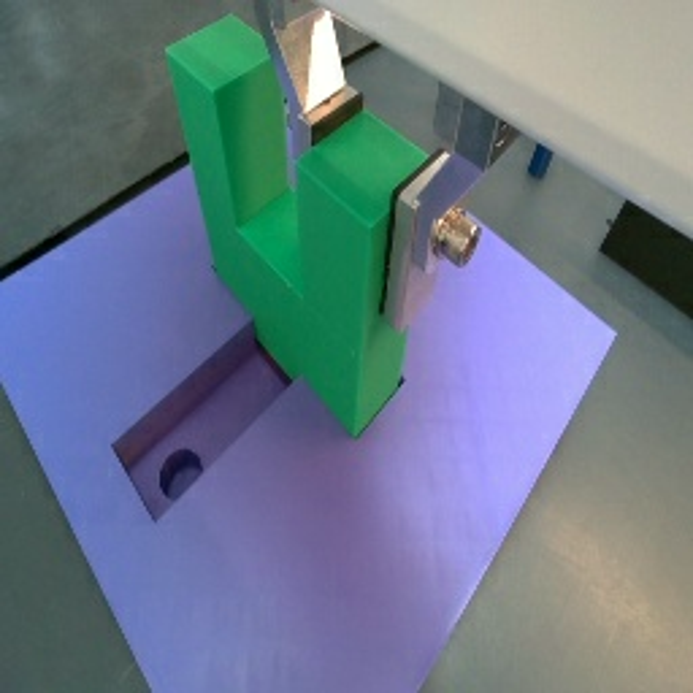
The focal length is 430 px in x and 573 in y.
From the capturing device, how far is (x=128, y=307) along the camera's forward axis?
20.7cm

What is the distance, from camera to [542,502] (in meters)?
0.230

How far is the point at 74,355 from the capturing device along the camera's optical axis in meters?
0.192

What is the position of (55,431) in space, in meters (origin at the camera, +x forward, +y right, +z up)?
(0.175, -0.118, -0.026)

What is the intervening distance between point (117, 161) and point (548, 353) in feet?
0.997

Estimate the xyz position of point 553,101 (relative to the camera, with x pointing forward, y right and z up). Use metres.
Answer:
(0.062, 0.032, 0.027)

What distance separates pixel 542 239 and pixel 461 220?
0.247 metres

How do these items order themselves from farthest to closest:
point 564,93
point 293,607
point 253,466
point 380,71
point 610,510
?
point 380,71, point 610,510, point 253,466, point 293,607, point 564,93

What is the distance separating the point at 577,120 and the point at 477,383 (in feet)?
0.479

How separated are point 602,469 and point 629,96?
0.229m

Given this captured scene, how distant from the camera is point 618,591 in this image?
0.210 m

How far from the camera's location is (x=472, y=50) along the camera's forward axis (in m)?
0.066

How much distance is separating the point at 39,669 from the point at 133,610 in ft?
0.255

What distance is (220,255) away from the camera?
8.17 inches

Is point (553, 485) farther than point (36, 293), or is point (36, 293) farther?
point (553, 485)

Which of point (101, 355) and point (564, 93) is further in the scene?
point (101, 355)

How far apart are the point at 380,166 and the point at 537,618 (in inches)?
7.03

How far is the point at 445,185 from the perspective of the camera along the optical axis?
4.26 inches

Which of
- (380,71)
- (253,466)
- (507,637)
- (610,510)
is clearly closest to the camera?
(253,466)

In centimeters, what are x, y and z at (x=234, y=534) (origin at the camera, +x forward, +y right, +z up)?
(16.1, -4.0, -5.3)

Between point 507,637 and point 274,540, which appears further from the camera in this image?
point 507,637

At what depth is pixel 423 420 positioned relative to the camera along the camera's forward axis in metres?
0.188

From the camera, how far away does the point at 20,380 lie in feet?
0.606
